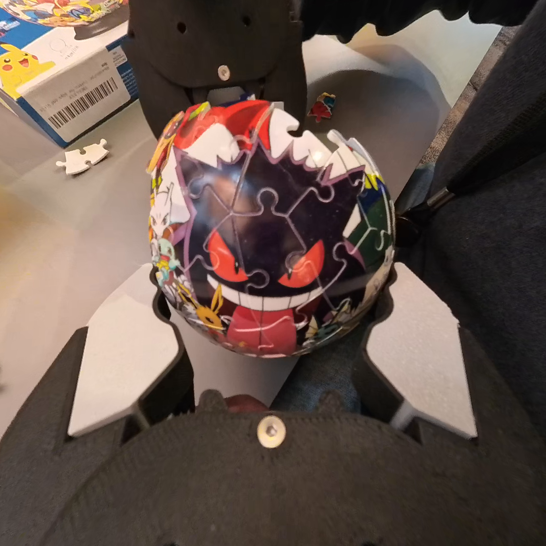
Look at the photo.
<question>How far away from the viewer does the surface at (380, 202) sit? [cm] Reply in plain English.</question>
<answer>The depth at the surface at (380, 202) is 8.5 cm.</answer>
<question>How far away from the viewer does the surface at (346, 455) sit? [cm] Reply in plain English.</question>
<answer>The depth at the surface at (346, 455) is 4.5 cm.</answer>
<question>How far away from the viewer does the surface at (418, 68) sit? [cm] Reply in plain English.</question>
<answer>The depth at the surface at (418, 68) is 29.4 cm.</answer>
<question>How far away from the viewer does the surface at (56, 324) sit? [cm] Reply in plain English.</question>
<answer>The depth at the surface at (56, 324) is 17.4 cm.</answer>
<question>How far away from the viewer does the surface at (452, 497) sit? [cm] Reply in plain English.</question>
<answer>The depth at the surface at (452, 497) is 4.0 cm.</answer>
